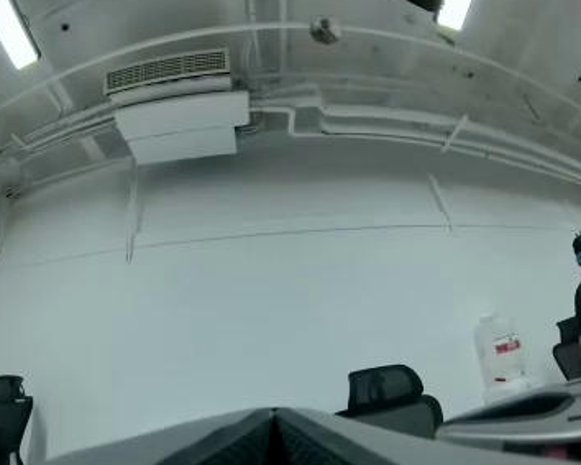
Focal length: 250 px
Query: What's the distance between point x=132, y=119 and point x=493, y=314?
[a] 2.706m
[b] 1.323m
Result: [a] 2.706m
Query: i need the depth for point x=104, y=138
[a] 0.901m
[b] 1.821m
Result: [b] 1.821m
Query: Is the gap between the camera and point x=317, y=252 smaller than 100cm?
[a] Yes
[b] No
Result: [b] No
